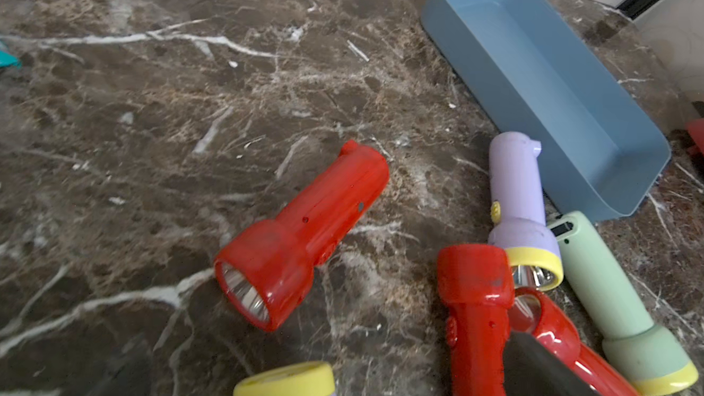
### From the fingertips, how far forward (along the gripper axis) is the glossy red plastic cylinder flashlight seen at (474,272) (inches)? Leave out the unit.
4

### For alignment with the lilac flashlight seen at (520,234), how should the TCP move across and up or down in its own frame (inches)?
5 right, then 3 down

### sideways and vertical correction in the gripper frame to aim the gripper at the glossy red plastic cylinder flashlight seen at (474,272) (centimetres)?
9 right, then 7 down

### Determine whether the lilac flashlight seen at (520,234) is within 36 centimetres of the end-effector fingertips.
yes

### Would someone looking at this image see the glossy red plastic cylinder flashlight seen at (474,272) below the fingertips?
no

